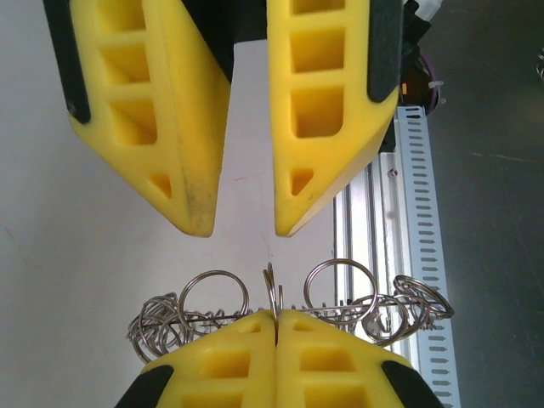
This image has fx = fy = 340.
Ranking the spot at (320, 220) and the spot at (167, 167) by depth, the farther comes out as the spot at (320, 220).
Seen from the camera, the spot at (232, 287) lies at a depth of 384 millimeters.
Measured point to point, the spot at (110, 331) and the spot at (232, 287) are 143 millimeters apart.
Measured from the camera, the spot at (134, 303) is 378 millimeters away.
